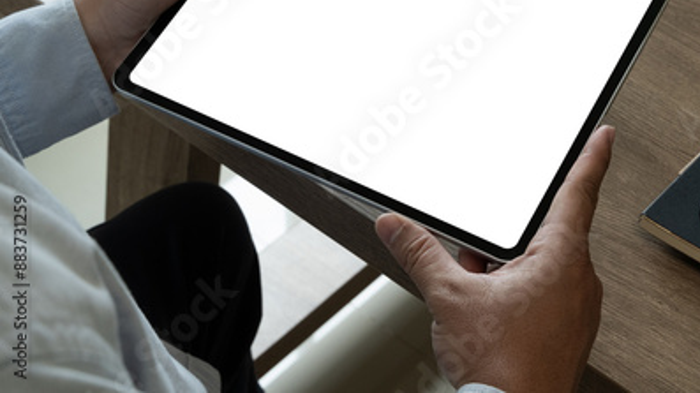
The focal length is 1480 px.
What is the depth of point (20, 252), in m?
0.863
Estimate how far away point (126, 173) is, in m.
1.519
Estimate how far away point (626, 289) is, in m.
0.998
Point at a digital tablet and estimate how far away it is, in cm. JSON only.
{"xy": [401, 50], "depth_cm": 103.7}
